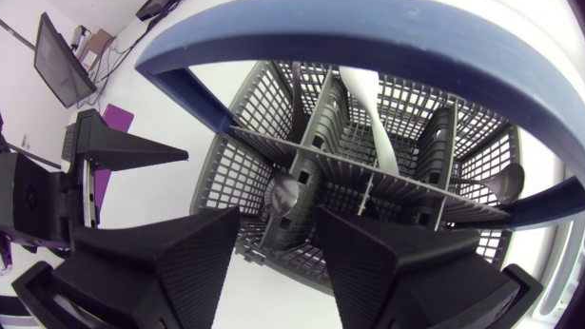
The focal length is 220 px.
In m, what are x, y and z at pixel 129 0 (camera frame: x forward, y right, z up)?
(0.670, -0.895, 0.909)

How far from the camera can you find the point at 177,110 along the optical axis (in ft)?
1.153

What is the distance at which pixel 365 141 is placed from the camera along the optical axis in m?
0.225

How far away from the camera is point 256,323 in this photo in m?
0.215

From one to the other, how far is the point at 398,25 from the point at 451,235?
0.069 meters

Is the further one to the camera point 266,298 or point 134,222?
point 134,222

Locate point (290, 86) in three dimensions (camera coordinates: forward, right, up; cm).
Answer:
(20.0, -0.1, 7.6)

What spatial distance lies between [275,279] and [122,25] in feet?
5.788

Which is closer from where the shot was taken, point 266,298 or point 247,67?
point 266,298

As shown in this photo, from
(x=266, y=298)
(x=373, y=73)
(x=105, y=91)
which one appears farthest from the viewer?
(x=105, y=91)

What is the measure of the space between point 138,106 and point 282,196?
0.484 metres

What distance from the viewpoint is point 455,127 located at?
0.114 meters

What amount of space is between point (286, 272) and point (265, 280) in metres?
0.139

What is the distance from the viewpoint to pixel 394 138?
216mm

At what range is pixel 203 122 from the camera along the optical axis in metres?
0.130

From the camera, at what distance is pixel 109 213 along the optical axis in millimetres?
349

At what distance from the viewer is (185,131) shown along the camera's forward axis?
32.9 centimetres

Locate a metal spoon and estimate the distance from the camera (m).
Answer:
[284,200], 0.128 m
